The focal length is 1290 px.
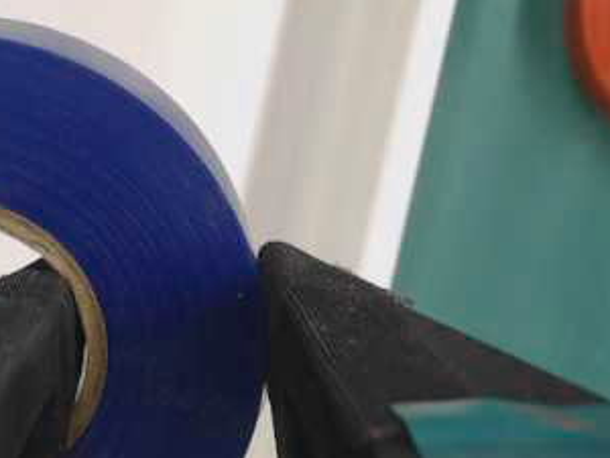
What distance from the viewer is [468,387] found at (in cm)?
10.6

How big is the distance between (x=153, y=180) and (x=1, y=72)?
0.81 inches

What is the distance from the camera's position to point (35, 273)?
0.15 metres

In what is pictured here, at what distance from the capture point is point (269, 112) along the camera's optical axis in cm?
37.0

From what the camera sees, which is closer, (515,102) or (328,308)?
(328,308)

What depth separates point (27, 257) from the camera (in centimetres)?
35.6

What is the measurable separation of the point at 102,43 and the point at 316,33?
61 millimetres

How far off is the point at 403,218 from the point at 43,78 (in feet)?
0.68

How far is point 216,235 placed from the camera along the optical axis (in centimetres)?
14.7

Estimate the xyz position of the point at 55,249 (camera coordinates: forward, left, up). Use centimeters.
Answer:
(14.5, 2.8, -0.2)

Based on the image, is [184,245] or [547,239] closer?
[184,245]

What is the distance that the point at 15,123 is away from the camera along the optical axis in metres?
0.14

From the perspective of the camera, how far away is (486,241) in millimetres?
376

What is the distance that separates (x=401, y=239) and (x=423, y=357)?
257 mm

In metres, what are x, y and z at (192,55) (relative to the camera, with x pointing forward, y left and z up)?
(0.367, 0.032, 0.049)

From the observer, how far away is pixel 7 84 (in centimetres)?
13.8

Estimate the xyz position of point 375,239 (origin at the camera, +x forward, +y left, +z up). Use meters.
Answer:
(0.334, -0.018, -0.003)

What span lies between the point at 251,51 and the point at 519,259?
0.316 feet

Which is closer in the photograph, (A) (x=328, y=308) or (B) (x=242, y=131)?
(A) (x=328, y=308)

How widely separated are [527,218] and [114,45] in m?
0.13

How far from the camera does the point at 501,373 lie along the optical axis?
0.12 m
